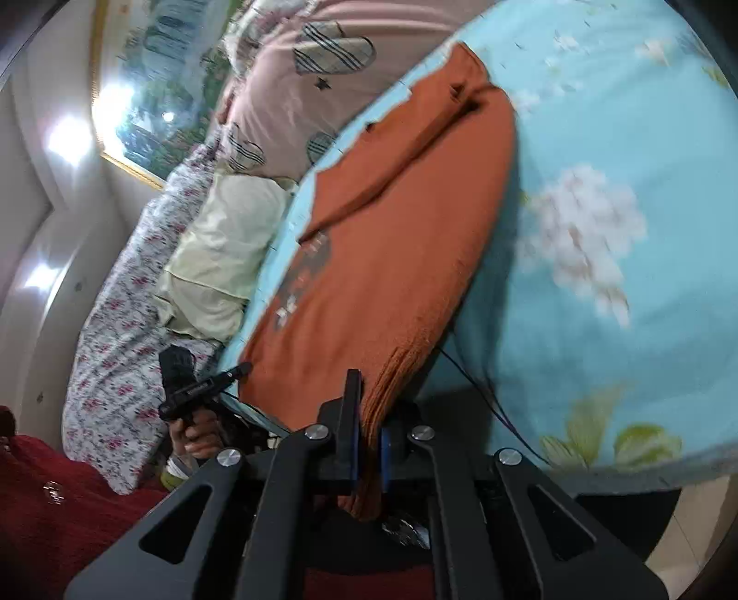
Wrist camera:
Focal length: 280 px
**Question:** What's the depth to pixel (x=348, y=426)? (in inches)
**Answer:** Maybe 3.4 in.

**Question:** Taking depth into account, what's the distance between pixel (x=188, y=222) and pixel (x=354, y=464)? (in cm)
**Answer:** roughly 97.1 cm

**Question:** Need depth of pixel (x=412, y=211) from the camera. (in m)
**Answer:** 0.246 m, roughly.

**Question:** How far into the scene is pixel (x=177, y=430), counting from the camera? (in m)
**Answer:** Depth: 0.306 m.

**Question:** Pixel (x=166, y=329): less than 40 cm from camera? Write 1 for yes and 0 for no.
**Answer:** 0

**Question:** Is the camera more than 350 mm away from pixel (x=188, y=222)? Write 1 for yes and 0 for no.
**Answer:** 1

